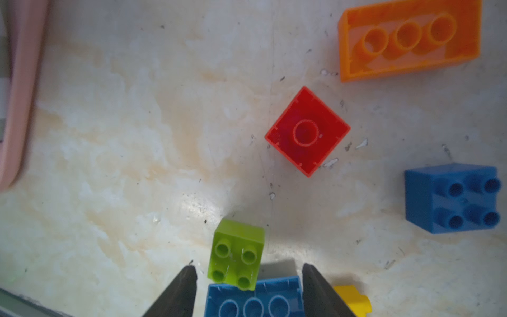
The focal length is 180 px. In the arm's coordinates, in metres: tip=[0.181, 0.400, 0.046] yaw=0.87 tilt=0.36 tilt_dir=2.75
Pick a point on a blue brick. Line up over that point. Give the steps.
Blue brick: at (275, 299)
Going straight down, the gripper lands at: (253, 256)
Offset right in the picture ≈ 0.014 m
Offset up in the picture ≈ -0.027 m
Picture right, in the arm's axes = (cos(yaw), sin(yaw)) = (cos(0.87), sin(0.87)) = (0.645, 0.764)
Picture up, in the arm's axes = (-sin(yaw), cos(yaw)) = (-0.764, 0.645)
Move = offset right * picture right + offset up * picture up = 0.014 * (0.645, 0.764) + (-0.027) * (-0.764, 0.645) = (0.030, -0.007) m
New position = tip + move = (0.181, 0.400) + (0.030, -0.007) = (0.211, 0.393) m
Length of the move = sqrt(0.030^2 + (-0.007)^2) = 0.031 m
Already lined up (within 0.02 m)? 0.031 >= 0.02, so no
